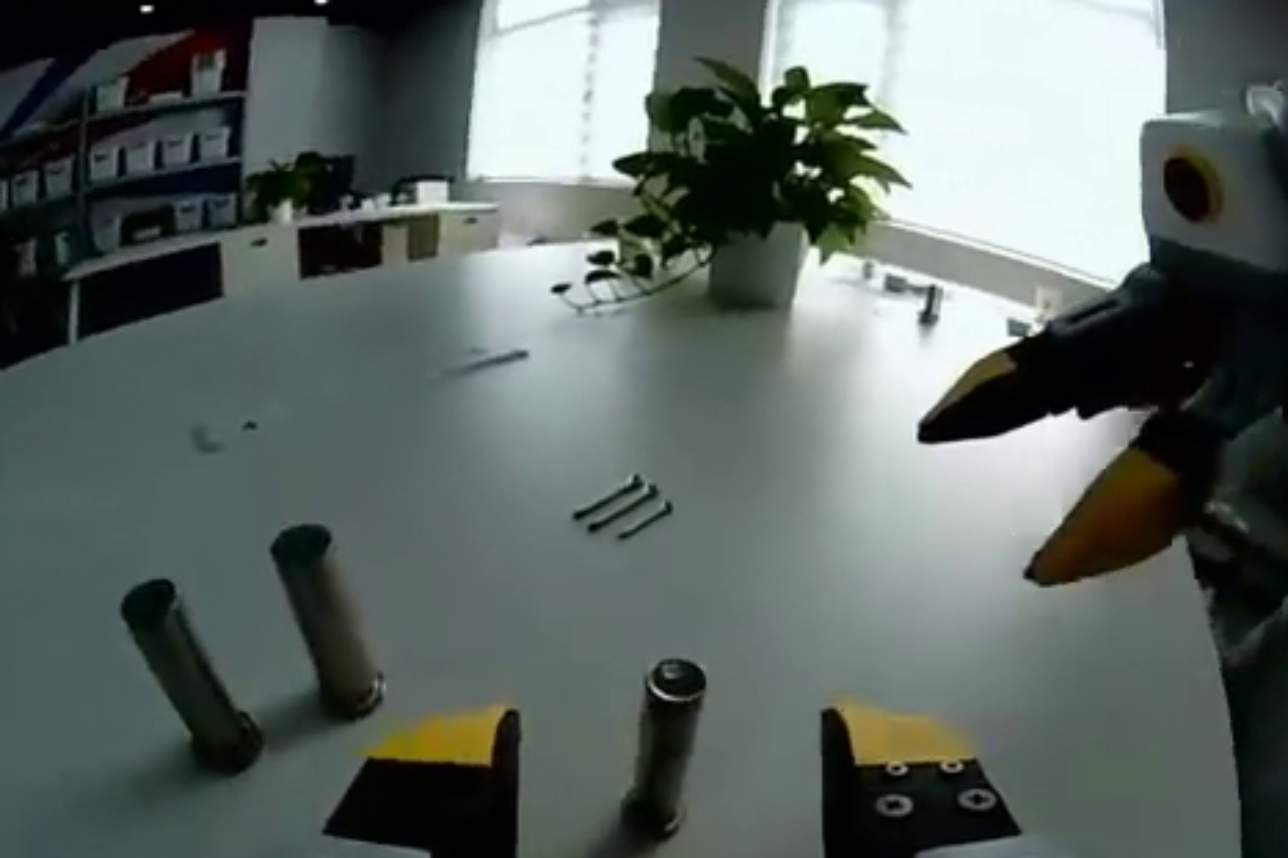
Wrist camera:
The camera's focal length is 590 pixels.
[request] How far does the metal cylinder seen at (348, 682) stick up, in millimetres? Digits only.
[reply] 65
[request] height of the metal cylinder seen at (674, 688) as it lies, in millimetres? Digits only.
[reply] 64
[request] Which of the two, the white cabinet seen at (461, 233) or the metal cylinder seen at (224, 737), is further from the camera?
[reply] white cabinet
